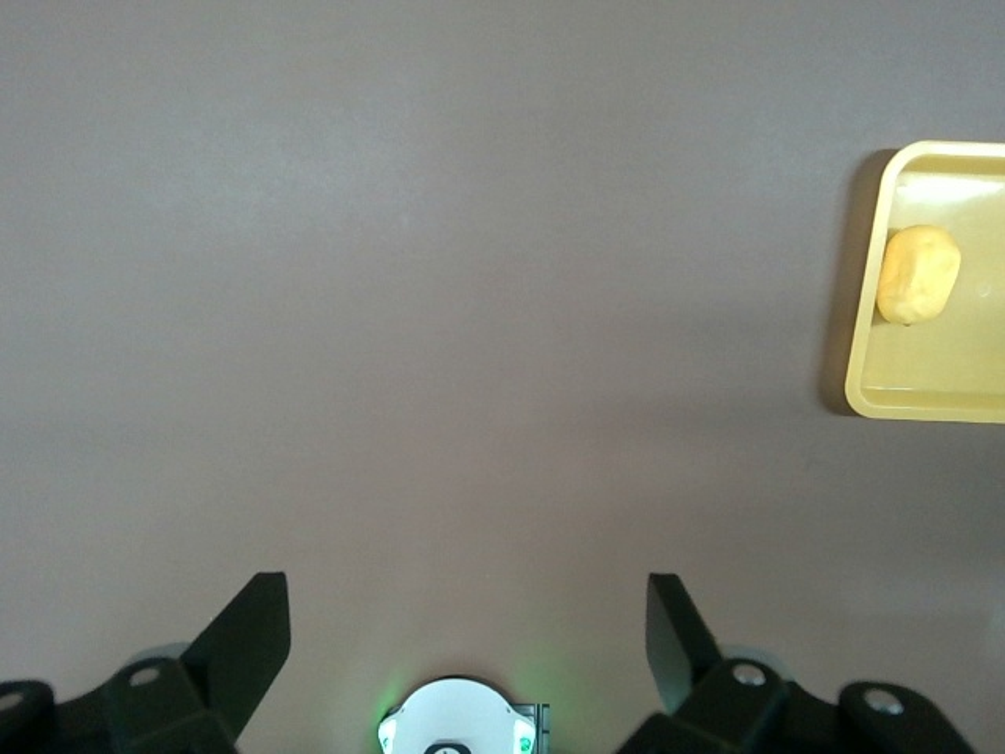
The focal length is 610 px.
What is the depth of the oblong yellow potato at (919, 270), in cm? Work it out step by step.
Actual size ~ 9.2 cm
Edge pixels: (907, 324), (930, 225)
Size in pixels = sqrt((930 - 907)**2 + (324 - 225)**2) = 102 px
Depth = focal length * actual size / size in pixels = 610 * 9.2 / 102 = 55.0 cm
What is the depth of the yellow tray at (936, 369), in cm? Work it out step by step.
Actual size ~ 26.4 cm
Edge pixels: (924, 142), (924, 418)
Size in pixels = 418 - 142 = 276 px
Depth = focal length * actual size / size in pixels = 610 * 26.4 / 276 = 58.3 cm
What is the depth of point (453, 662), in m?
0.708
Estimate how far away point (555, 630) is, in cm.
69.4
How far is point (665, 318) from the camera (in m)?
0.608
